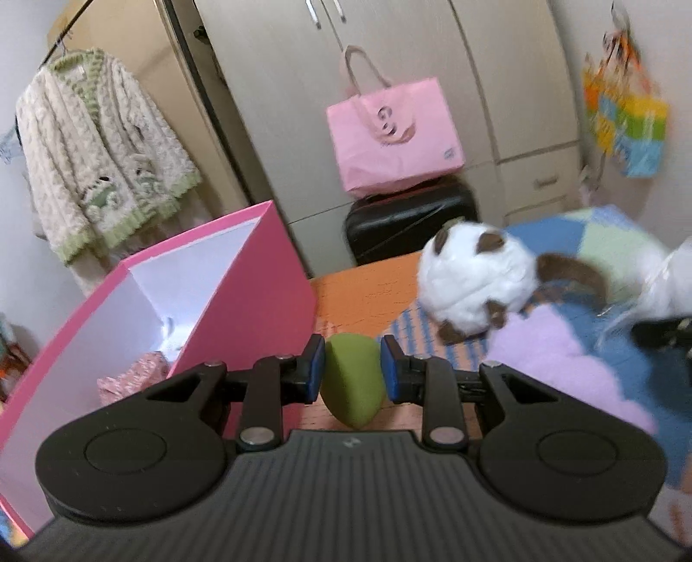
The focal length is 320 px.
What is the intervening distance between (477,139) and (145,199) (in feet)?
3.320

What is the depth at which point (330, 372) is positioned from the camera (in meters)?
0.152

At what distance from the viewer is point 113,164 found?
709 millimetres

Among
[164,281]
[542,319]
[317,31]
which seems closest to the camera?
[542,319]

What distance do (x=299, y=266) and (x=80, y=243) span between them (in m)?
0.704

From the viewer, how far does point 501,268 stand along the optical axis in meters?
0.180

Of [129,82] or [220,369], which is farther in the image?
[129,82]

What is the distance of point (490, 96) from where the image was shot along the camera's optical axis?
79.5 cm

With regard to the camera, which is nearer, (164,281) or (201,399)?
(201,399)

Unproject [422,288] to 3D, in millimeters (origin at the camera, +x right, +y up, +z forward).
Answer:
(51, -15, 222)

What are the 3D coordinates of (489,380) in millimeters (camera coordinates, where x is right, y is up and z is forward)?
(42, -34, 85)

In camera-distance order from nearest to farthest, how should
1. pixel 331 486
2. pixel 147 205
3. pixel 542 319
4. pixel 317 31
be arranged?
pixel 331 486
pixel 542 319
pixel 317 31
pixel 147 205

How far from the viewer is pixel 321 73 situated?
78.7 cm

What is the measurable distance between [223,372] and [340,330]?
0.602 feet

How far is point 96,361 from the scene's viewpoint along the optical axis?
230 mm

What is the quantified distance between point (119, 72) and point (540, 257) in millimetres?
1202

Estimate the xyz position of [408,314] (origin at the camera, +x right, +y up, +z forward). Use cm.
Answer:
(4.9, -3.9, 26.4)

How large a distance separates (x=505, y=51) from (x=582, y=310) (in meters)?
0.899

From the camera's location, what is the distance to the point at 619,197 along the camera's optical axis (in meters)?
0.711

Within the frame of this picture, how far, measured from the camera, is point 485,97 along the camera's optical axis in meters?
0.800

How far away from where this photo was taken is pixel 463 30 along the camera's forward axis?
696 millimetres

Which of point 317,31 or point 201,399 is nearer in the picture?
point 201,399

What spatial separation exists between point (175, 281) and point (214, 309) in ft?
0.678
